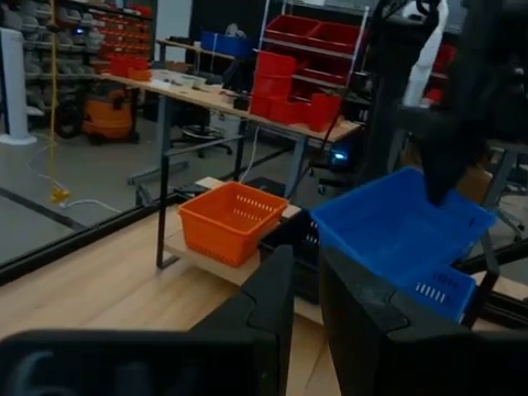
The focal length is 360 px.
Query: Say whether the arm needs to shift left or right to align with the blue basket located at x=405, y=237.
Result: Right.
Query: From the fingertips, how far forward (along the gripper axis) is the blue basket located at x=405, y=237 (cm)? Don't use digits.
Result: Twenty-eight centimetres.
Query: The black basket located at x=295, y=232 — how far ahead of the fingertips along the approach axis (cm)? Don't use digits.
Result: Thirty-eight centimetres.
